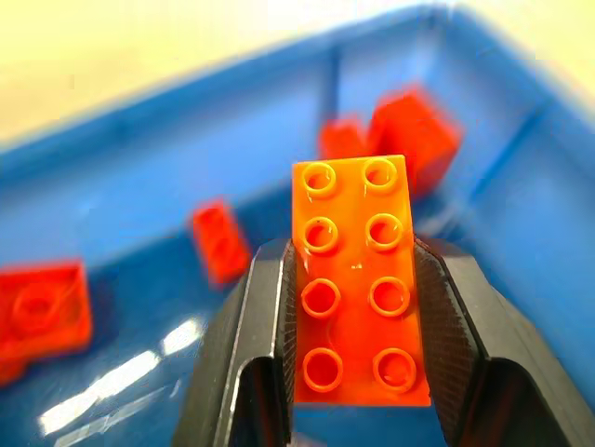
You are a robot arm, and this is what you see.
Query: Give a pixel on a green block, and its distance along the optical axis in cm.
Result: This photo doesn't show any green block.
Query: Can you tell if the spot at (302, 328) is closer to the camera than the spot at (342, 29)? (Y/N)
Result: Y
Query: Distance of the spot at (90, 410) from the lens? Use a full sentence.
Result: The spot at (90, 410) sits 12.9 centimeters from the camera.
